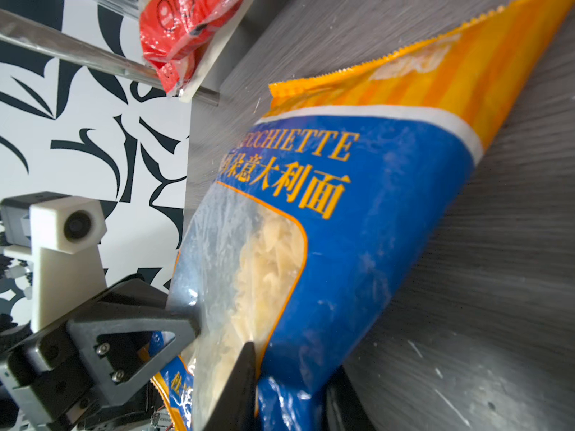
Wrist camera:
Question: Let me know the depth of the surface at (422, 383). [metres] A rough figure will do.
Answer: 0.12m.

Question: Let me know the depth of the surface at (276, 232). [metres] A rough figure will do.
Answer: 0.10m.

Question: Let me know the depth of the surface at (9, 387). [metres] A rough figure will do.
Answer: 0.15m.

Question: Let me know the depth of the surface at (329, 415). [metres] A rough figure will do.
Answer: 0.06m.

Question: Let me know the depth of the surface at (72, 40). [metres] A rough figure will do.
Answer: 0.36m.

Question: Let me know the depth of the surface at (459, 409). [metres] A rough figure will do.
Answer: 0.10m.

